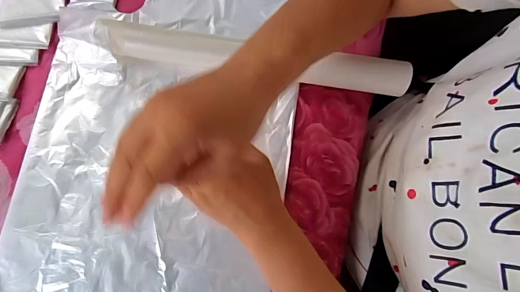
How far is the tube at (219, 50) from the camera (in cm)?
39.0
